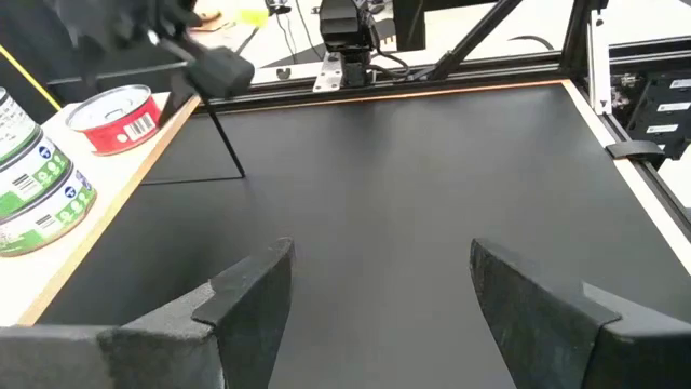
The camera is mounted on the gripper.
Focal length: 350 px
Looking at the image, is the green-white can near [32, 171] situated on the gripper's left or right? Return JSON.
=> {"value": "left"}
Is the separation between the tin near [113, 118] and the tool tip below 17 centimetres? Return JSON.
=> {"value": false}
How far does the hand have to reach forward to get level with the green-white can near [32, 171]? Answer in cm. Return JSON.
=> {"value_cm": 14.1}
